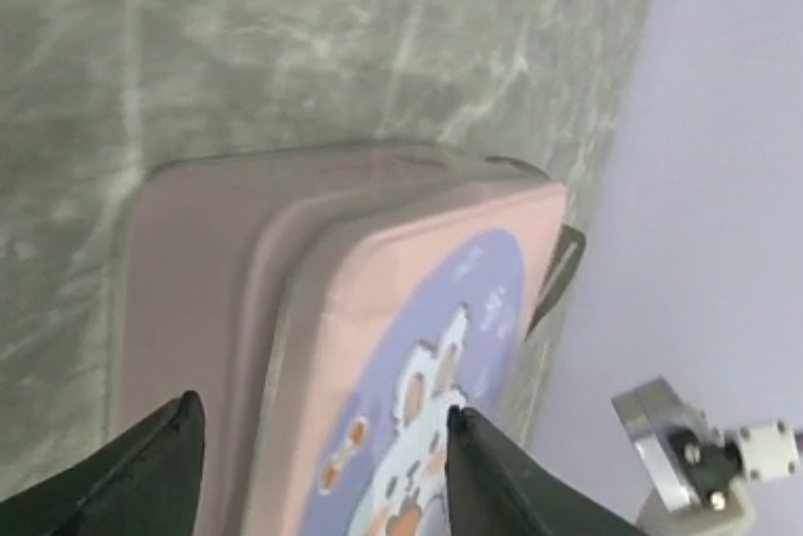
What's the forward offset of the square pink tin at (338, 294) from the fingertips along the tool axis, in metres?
about 0.048m
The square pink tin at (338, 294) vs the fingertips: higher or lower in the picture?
higher
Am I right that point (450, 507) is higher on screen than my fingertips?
no
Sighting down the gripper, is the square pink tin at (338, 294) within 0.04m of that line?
yes
